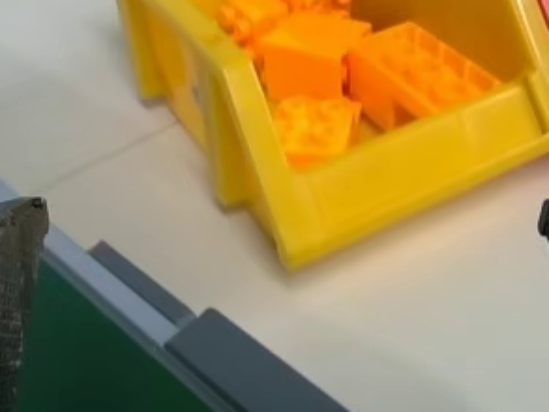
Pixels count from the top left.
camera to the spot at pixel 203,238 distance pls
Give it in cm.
27.1 centimeters
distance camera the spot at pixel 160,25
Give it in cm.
29.3 centimeters
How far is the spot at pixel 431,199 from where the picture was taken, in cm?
24.2 centimeters
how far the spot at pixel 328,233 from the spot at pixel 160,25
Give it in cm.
11.9 centimeters
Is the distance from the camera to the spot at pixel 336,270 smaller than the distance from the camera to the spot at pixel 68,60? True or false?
true
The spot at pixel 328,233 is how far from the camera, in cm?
23.2 centimeters
